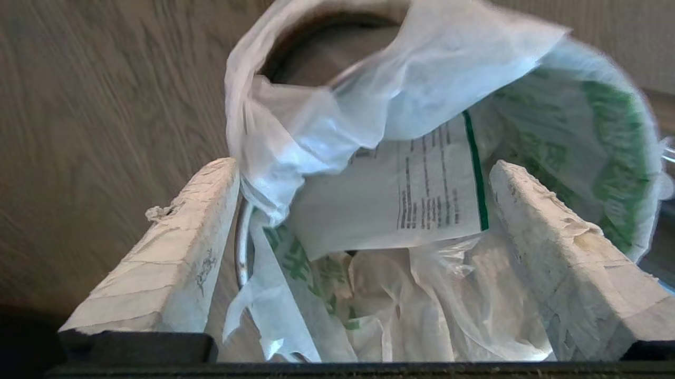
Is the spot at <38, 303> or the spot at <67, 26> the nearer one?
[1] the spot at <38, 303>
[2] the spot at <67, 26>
[2]
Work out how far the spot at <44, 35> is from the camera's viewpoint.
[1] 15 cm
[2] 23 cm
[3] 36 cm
[3]
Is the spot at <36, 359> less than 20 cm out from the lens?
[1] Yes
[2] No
[2]
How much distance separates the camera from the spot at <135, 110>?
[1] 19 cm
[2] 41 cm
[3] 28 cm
[2]
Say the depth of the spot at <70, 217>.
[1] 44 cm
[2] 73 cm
[1]
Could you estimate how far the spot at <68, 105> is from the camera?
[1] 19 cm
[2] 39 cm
[2]
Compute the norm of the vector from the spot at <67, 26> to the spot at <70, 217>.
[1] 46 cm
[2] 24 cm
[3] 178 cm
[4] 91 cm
[2]
